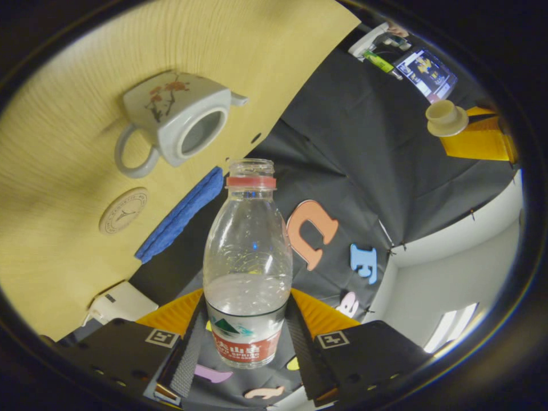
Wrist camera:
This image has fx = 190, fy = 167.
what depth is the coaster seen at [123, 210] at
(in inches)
8.9 inches or so.
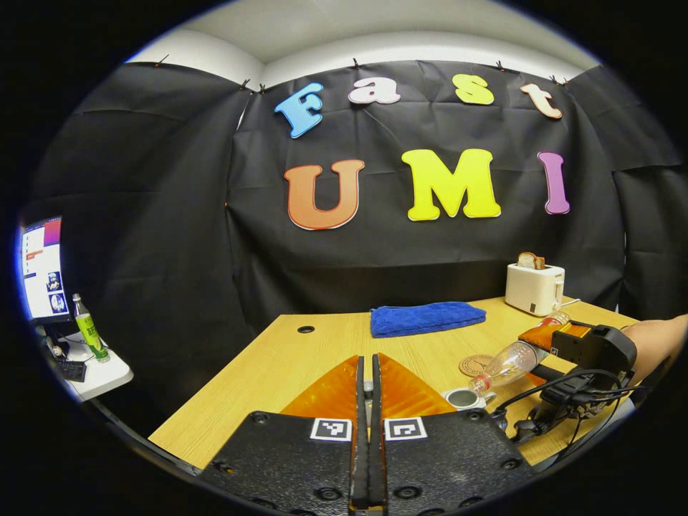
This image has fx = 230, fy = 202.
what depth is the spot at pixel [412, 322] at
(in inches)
23.1 inches or so.
